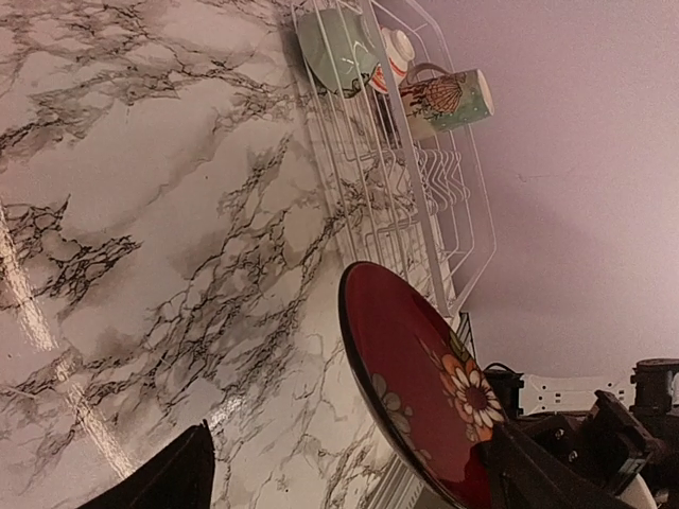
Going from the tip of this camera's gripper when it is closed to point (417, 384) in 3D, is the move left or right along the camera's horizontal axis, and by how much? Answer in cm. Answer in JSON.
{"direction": "right", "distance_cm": 3.4}

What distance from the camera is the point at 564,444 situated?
0.174 meters

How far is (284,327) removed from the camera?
312 mm

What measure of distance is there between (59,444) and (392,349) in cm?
19.9

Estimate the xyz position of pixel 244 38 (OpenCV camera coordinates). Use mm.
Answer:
(-101, -221, 299)

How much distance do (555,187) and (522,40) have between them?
27.9cm

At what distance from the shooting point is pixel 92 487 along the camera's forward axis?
0.150 m

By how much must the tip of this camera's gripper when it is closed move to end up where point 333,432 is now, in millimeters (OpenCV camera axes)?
(-14, 126, 255)

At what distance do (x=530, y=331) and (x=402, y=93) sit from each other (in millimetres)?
563

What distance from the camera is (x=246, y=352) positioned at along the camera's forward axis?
0.272 metres

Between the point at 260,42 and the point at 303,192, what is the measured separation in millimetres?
169

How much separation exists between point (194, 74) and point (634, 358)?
0.915m

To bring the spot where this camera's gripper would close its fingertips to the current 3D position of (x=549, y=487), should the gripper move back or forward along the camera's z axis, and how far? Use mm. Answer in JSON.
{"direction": "back", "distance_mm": 36}

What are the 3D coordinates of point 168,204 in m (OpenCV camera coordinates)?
(-0.125, -0.040, 0.228)

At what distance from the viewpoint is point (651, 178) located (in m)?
0.472

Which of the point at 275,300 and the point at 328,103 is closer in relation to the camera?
the point at 275,300

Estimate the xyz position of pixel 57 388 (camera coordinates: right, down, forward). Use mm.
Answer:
(-164, 72, 149)

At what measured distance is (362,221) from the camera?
0.443 metres

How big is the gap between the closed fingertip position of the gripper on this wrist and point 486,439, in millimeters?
132

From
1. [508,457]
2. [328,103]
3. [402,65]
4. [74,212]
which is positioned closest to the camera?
[508,457]

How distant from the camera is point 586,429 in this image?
18.1cm

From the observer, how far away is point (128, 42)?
19.9cm

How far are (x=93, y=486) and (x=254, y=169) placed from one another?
10.80 inches

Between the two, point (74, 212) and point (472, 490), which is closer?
point (472, 490)

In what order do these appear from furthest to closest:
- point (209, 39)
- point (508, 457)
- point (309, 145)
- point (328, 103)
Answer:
point (328, 103)
point (309, 145)
point (209, 39)
point (508, 457)

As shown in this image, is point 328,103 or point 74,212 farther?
point 328,103

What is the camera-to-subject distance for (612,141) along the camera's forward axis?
492 millimetres
